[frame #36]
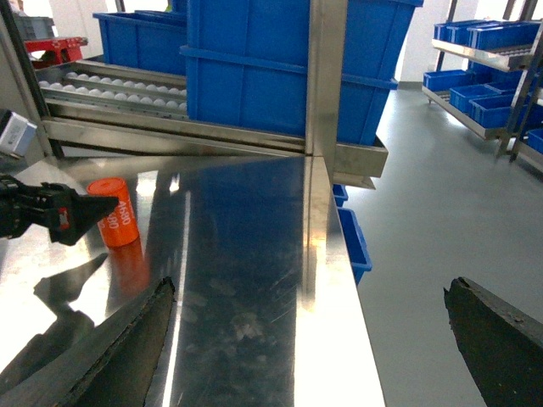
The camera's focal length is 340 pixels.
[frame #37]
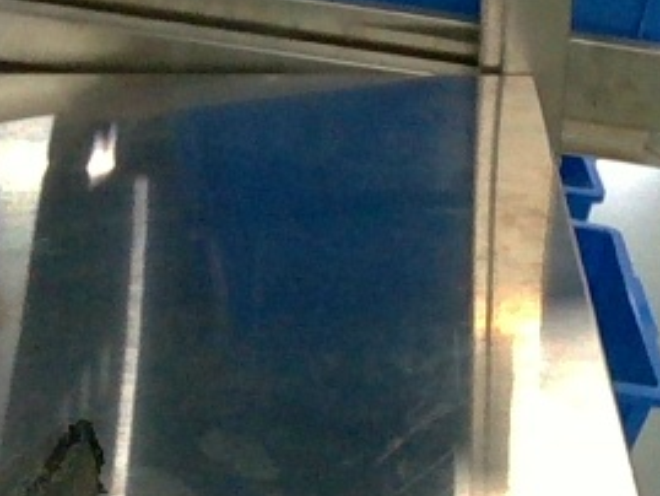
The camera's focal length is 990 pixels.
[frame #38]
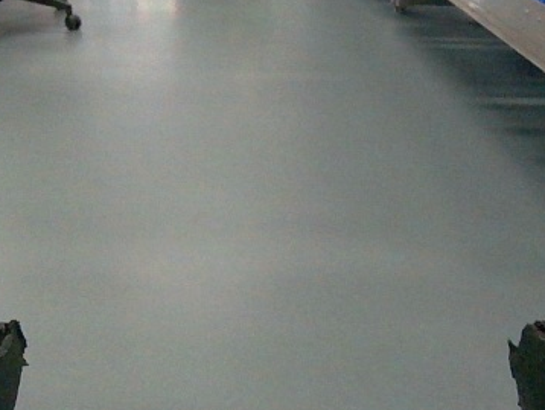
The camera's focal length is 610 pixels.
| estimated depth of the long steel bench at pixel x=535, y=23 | 125 cm |
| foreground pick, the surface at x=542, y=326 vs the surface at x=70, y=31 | the surface at x=542, y=326 |
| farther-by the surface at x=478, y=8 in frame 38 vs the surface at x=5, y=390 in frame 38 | 141 cm |
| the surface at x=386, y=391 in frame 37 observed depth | 43 cm |
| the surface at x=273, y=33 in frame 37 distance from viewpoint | 79 cm |
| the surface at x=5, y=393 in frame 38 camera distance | 9 cm |
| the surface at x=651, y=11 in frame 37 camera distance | 79 cm |
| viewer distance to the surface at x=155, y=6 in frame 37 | 79 cm |
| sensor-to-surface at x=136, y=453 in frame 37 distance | 41 cm |
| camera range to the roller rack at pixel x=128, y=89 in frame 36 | 104 cm |
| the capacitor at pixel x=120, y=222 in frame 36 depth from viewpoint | 45 cm |
